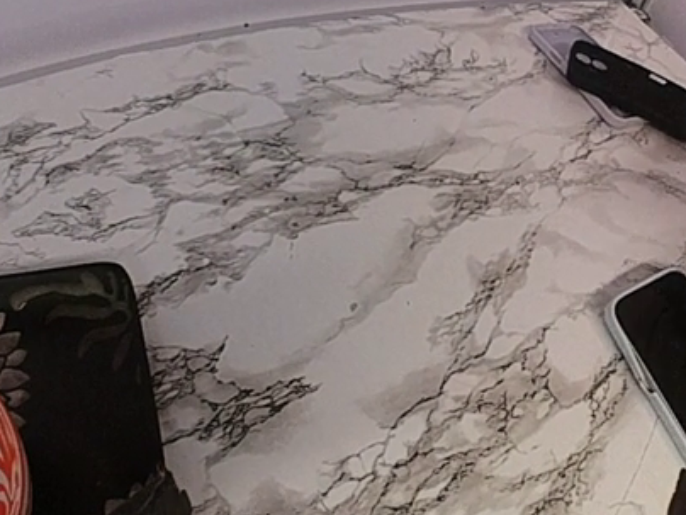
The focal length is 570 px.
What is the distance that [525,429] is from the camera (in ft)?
1.006

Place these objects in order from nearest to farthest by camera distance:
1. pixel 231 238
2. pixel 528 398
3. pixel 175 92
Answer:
1. pixel 528 398
2. pixel 231 238
3. pixel 175 92

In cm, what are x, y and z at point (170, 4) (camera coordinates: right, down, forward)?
(-15.9, -22.0, 46.3)

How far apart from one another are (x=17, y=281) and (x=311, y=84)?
27.0 cm

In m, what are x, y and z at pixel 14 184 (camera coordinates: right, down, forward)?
(-0.234, -0.047, 0.360)

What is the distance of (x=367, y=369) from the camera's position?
319mm

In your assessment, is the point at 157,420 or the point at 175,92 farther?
the point at 175,92

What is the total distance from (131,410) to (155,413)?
15 mm

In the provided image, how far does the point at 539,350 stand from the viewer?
336 mm

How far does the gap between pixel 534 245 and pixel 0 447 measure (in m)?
0.348

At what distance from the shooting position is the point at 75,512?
24.5 centimetres

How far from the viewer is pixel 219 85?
0.437m

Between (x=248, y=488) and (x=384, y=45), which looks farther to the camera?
(x=384, y=45)

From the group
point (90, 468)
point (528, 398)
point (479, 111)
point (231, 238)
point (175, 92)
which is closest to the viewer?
point (90, 468)

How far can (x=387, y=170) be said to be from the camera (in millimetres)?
405

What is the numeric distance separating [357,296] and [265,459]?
113 mm

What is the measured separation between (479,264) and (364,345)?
99mm

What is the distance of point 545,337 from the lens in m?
0.342

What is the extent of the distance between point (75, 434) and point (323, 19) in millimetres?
408

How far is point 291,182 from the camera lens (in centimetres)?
38.9

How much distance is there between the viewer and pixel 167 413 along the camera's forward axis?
291mm

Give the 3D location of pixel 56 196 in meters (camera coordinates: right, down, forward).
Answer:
(-0.196, -0.038, 0.359)
